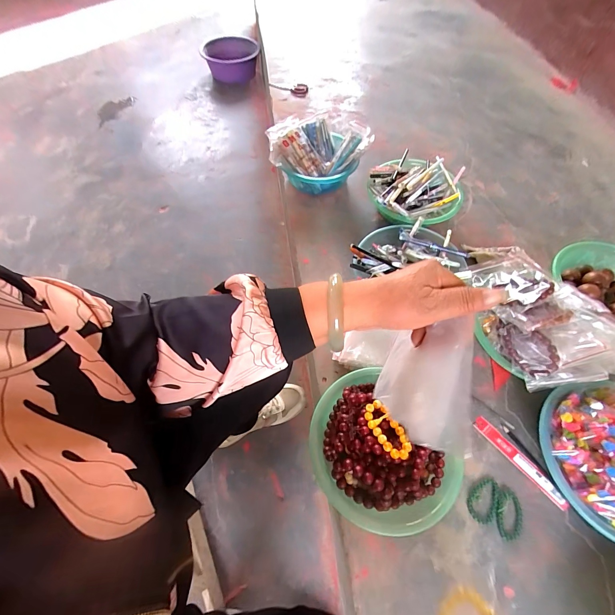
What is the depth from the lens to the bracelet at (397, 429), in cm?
45.0
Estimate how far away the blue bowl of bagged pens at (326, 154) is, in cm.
83.1
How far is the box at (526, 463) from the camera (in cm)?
51.9
